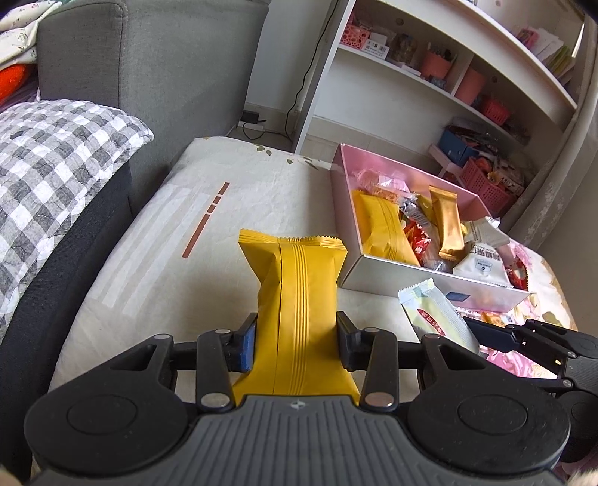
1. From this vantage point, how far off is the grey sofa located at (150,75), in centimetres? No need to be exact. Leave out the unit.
28
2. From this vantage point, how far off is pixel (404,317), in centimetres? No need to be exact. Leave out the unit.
24
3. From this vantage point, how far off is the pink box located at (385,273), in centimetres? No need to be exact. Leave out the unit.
22
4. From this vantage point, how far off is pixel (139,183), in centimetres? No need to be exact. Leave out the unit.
37
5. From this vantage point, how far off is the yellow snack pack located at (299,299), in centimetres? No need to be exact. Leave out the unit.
13
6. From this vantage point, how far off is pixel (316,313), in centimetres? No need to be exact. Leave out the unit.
13
